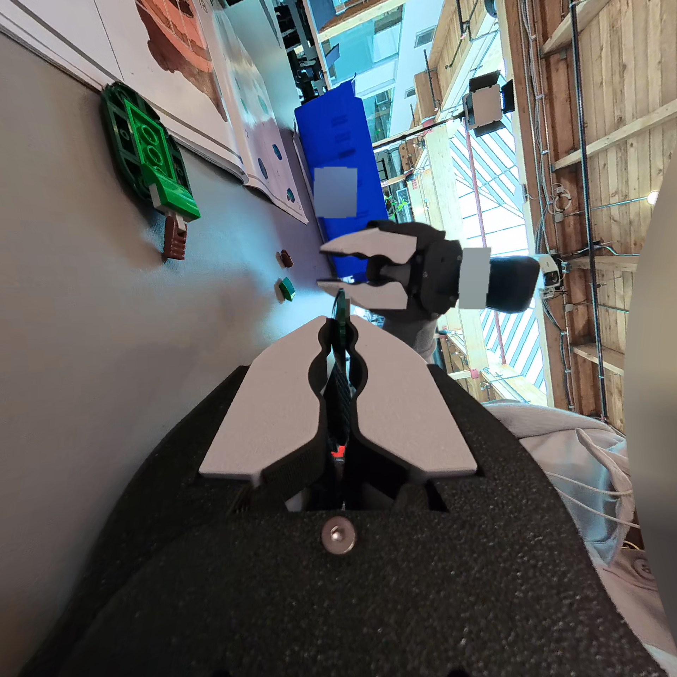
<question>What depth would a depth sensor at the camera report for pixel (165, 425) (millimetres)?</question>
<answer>90</answer>
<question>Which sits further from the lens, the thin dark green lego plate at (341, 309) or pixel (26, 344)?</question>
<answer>thin dark green lego plate at (341, 309)</answer>
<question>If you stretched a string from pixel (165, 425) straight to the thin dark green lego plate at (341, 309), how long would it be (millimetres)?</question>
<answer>78</answer>
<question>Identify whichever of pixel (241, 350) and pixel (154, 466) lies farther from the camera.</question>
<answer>pixel (241, 350)</answer>
